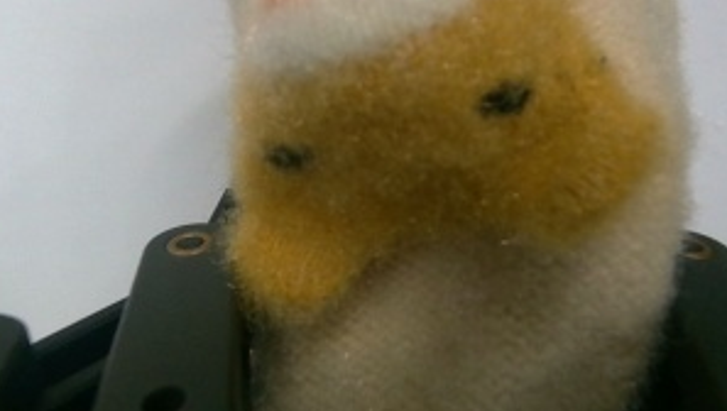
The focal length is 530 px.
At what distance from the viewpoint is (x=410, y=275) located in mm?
65

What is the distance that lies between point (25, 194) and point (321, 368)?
0.495 ft

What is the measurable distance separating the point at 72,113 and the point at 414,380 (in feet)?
0.54

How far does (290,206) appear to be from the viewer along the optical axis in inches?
2.52

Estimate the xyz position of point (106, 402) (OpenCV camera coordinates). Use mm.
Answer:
(-27, 20, 57)

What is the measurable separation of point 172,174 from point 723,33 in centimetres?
20.5

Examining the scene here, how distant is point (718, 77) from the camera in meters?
0.19

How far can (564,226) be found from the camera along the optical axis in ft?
0.20

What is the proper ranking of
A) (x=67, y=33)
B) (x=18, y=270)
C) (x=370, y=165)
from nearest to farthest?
(x=370, y=165)
(x=18, y=270)
(x=67, y=33)

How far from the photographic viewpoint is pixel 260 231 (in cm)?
6.7

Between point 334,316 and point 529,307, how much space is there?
24mm

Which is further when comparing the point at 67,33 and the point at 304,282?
the point at 67,33

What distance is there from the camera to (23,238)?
0.562 feet

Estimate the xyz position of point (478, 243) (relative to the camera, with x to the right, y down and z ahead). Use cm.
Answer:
(1.4, 0.4, 6.3)

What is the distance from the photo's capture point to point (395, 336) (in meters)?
0.07

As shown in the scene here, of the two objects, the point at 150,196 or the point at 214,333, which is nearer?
the point at 214,333

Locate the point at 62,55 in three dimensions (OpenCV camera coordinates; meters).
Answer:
(-0.107, -0.054, 0.188)

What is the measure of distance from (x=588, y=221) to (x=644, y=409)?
0.03 m

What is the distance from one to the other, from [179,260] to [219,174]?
3.91 inches

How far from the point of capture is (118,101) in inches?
7.23

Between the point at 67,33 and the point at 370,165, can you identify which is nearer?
the point at 370,165

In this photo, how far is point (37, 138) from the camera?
7.08 inches

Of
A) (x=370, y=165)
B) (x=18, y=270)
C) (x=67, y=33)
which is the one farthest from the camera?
(x=67, y=33)
